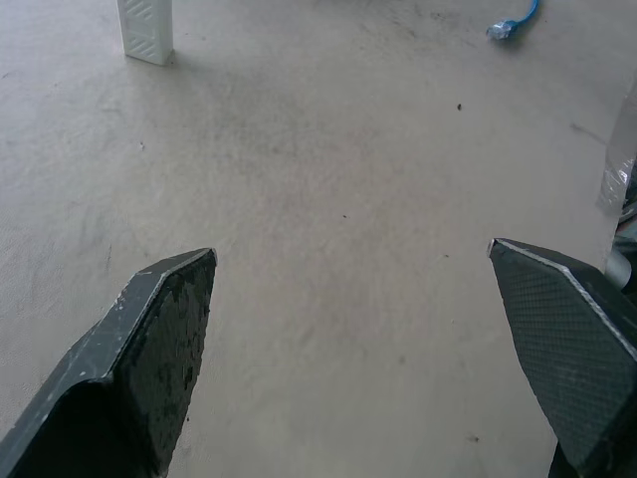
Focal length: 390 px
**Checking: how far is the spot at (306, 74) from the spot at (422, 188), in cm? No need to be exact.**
9 centimeters

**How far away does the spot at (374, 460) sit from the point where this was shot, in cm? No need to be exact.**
13 centimeters

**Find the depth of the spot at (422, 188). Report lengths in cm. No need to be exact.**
20 centimeters

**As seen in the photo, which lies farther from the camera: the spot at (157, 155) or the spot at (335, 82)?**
The spot at (335, 82)

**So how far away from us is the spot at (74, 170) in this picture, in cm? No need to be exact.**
15 centimeters

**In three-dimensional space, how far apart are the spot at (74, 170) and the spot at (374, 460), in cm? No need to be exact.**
15 centimeters

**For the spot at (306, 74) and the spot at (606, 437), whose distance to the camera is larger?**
The spot at (306, 74)

